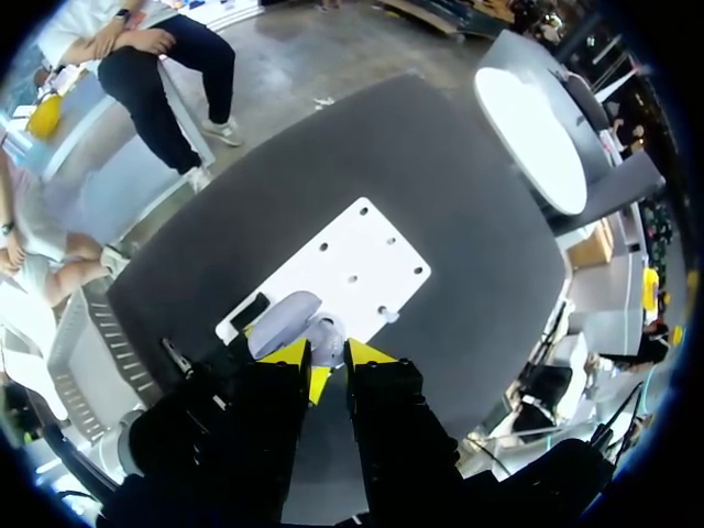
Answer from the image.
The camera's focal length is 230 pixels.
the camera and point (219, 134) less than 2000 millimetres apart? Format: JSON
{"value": true}
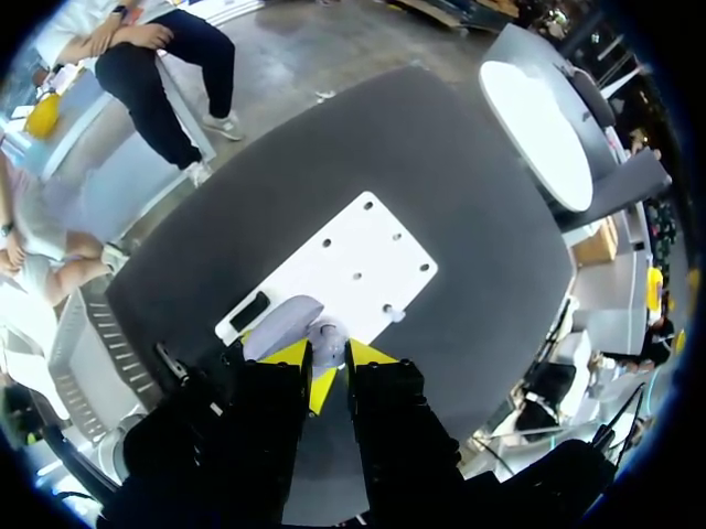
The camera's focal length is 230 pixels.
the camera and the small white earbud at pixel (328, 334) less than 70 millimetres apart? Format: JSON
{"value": false}
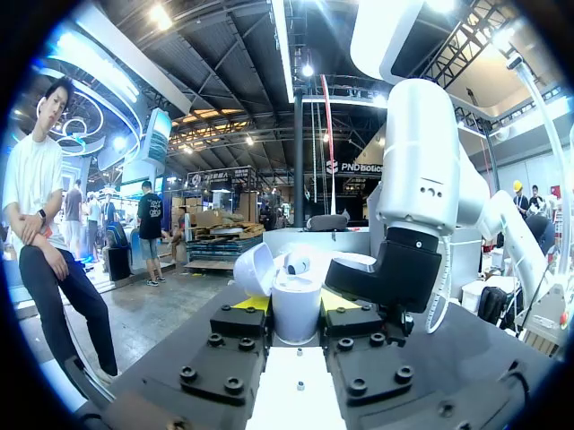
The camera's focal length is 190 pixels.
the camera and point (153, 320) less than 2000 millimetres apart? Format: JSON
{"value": true}
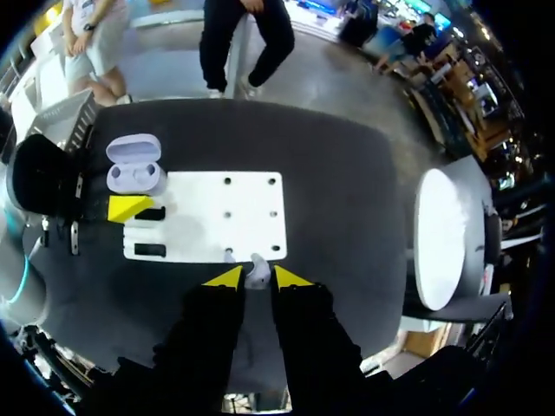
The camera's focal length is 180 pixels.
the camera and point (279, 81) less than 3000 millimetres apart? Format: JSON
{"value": true}
